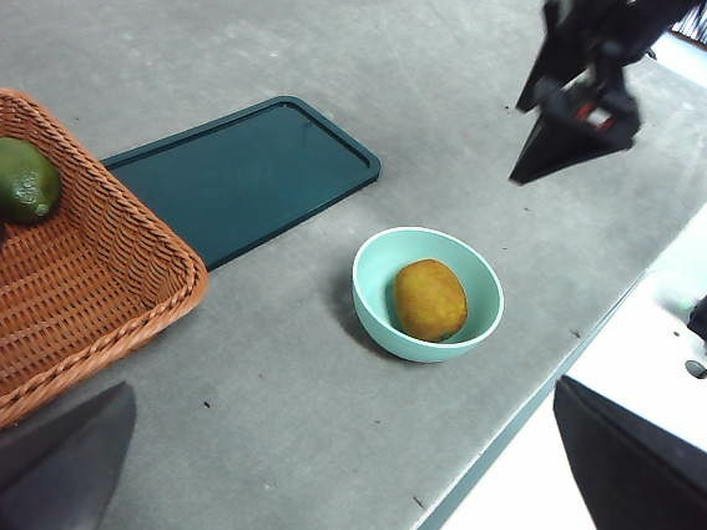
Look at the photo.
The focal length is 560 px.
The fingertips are 26.8 centimetres off the work surface.
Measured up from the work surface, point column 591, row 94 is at 20.5 centimetres.
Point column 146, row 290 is 2.0 centimetres above the work surface.
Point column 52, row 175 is 5.1 centimetres above the work surface.
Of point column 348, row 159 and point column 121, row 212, point column 121, row 212 is higher.
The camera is 37.7 centimetres above the work surface.
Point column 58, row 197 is 3.5 centimetres above the work surface.
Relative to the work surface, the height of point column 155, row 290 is 2.8 centimetres.
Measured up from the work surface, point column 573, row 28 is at 22.6 centimetres.
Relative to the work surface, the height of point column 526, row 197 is 0.0 centimetres.
